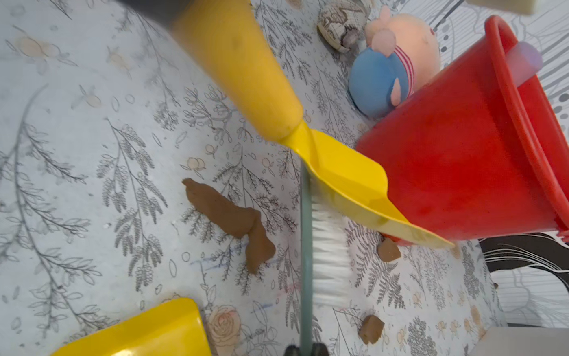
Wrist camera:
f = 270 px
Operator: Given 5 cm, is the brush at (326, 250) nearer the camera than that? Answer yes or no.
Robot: no
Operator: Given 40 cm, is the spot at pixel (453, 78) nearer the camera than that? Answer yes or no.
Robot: yes
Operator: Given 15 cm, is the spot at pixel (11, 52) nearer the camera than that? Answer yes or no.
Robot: no
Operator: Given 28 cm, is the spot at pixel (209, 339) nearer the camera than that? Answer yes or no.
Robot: yes
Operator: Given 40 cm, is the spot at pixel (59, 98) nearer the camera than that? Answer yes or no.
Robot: yes
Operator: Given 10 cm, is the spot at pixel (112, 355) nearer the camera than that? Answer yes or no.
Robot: no
